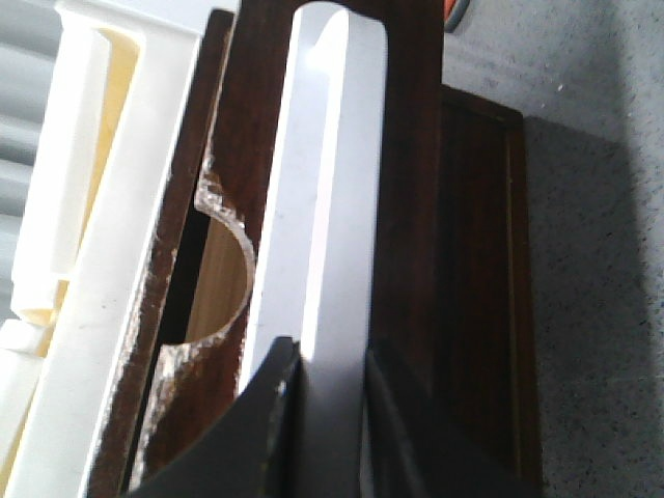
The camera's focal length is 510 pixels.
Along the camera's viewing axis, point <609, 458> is 0.233 metres out.
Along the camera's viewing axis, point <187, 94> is 0.264 metres out.
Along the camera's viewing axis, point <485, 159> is 0.317 metres out.
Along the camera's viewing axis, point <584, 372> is 0.256 metres out.
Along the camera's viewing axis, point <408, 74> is 0.167 metres out.
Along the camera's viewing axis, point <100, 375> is 0.213 metres out.
